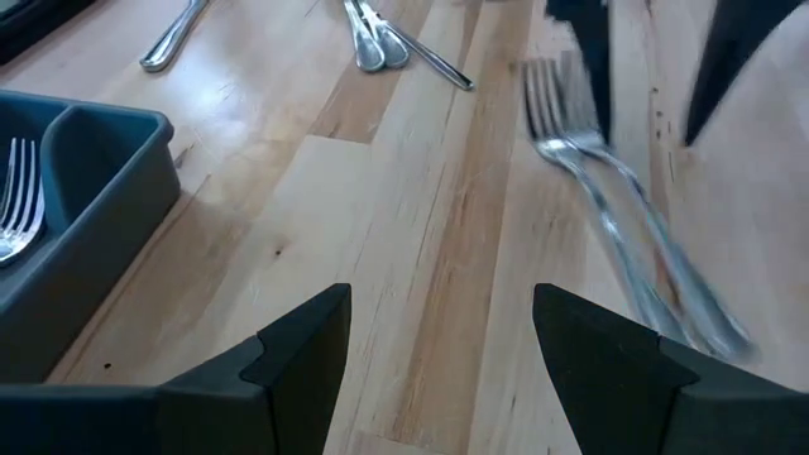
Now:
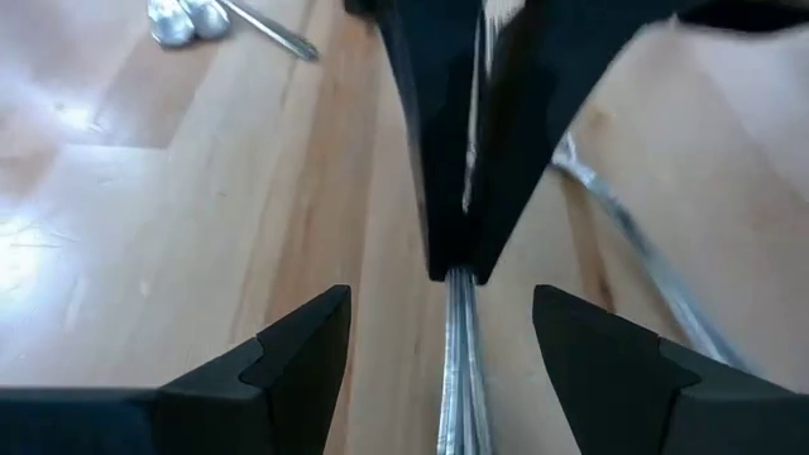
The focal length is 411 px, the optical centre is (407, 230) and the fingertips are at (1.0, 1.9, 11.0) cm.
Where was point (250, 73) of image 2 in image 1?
[423, 96]
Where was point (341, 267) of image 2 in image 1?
[486, 236]
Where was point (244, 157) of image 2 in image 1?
[421, 157]
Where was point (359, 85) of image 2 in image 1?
[502, 111]
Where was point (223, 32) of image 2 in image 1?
[403, 61]
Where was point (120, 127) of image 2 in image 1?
[338, 127]
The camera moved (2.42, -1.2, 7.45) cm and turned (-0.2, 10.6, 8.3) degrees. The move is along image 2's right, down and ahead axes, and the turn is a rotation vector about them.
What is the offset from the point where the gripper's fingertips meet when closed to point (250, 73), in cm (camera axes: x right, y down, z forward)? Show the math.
Match in image 1: (423, 96)
Lens distortion: small
Without the rotation = (423, 96) rotated by (0.2, -10.6, -8.3) degrees = (327, 97)
Parallax in x = 327 − 250 = 77 px
Pixels from centre = 327 − 407 = -80 px
Depth = (focal length × move right − pixels from centre × move ahead) ÷ parallax = (411 × 2.42 − (-80) × 7.45) ÷ 77 = (994.62 − (-596)) ÷ 77 = 1590.62 ÷ 77 = 20.7 cm
Right of the camera = (x − centre x) × depth ÷ focal length = (250 − 407) × 20.7 ÷ 411 = -7.9 cm
Down from the camera = (y − centre y) × depth ÷ focal length = (73 − 230) × 20.7 ÷ 411 = -7.9 cm
From the fingertips = (right, down, depth) − fingertips = (-7.9, -7.9, 20.7) − (1.0, 1.9, 11.0) = (-8.9, -9.8, 9.7) cm
Between the fingers? no
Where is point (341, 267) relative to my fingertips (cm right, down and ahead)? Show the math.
Match in image 1: (486, 236)
Lens distortion: small
Without the rotation = (486, 236) rotated by (0.2, -10.6, -8.3) degrees = (409, 229)
Parallax in x = 409 − 341 = 68 px
Pixels from centre = 409 − 407 = 2 px
Depth = (focal length × move right − pixels from centre × move ahead) ÷ parallax = (411 × 2.42 − 2 × 7.45) ÷ 68 = (994.62 − 14.9) ÷ 68 = 979.72 ÷ 68 = 14.4 cm
Right of the camera = (x − centre x) × depth ÷ focal length = (341 − 407) × 14.4 ÷ 411 = -2.3 cm
Down from the camera = (y − centre y) × depth ÷ focal length = (267 − 230) × 14.4 ÷ 411 = 1.3 cm
From the fingertips = (right, down, depth) − fingertips = (-2.3, 1.3, 14.4) − (1.0, 1.9, 11.0) = (-3.3, -0.6, 3.4) cm
Between the fingers? no
